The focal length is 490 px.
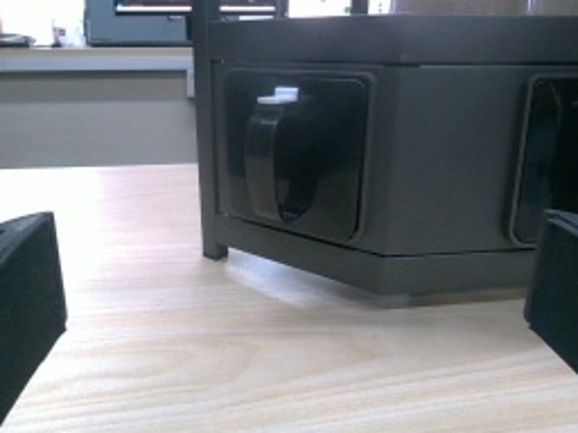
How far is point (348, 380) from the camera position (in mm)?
204

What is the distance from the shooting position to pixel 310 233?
0.857 feet

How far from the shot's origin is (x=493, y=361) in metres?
0.22

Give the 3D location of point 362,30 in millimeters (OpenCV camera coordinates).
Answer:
(33, -84, 222)

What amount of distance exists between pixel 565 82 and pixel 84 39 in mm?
1645

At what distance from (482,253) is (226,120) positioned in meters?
0.15

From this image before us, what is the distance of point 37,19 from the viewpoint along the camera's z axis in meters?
3.42

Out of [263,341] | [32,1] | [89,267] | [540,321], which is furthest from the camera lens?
[32,1]

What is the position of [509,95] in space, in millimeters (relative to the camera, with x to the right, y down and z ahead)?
(99, -55, 229)

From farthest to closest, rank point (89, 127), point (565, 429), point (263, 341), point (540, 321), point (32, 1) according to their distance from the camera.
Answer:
point (32, 1)
point (89, 127)
point (263, 341)
point (565, 429)
point (540, 321)

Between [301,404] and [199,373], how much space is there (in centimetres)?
4.4

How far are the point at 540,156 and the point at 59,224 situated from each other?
0.32 m

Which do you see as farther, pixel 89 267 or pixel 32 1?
pixel 32 1

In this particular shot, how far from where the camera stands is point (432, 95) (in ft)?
0.73

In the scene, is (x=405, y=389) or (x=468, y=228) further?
(x=468, y=228)

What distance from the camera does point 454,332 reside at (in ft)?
0.80

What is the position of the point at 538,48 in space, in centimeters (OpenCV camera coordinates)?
(11.0, -7.5, 22.4)

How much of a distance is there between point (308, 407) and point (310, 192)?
10.8 centimetres

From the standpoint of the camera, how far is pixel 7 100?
1418 mm

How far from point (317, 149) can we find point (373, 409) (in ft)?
0.40

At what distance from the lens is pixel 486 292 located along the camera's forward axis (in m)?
0.29

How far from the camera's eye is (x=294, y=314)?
0.25 meters

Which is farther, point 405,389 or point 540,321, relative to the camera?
point 405,389
